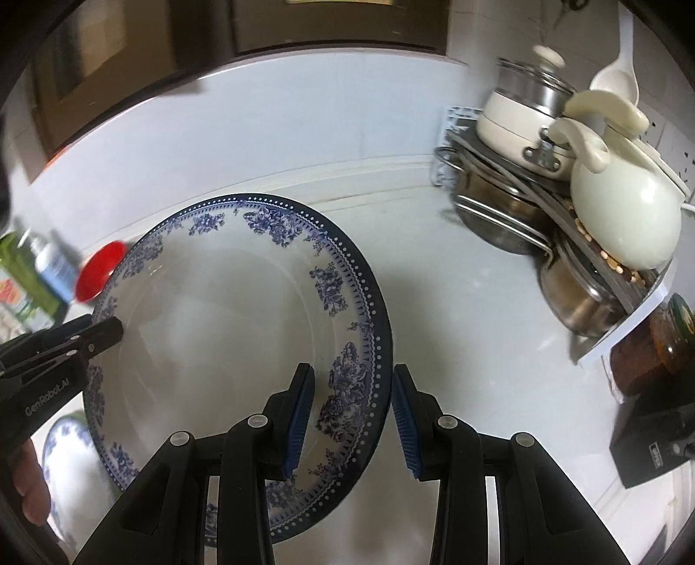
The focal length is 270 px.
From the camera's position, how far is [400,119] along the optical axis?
338mm

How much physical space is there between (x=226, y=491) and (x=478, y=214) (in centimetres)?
34.5

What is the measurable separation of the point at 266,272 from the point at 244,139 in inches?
10.60

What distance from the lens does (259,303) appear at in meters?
0.142

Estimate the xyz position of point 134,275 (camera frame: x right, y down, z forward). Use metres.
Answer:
(-0.157, -0.017, 0.146)

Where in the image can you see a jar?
(669, 339)

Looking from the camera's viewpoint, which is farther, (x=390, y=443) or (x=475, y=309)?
(x=475, y=309)

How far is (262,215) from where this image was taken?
0.156 metres

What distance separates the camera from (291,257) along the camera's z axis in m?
0.146

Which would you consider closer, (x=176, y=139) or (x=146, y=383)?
(x=146, y=383)

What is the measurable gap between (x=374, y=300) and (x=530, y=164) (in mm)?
291

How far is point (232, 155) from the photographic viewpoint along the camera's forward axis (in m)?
0.309

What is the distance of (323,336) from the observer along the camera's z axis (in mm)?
125

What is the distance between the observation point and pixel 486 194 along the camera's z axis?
0.311 metres

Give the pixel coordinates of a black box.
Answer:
[651,442]

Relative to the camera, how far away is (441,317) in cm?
28.4

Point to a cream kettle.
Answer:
(625, 208)

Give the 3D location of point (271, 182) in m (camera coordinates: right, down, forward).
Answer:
(-0.121, -0.174, 0.363)

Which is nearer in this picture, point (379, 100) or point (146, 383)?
point (146, 383)

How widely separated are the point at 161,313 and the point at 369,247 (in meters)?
0.264
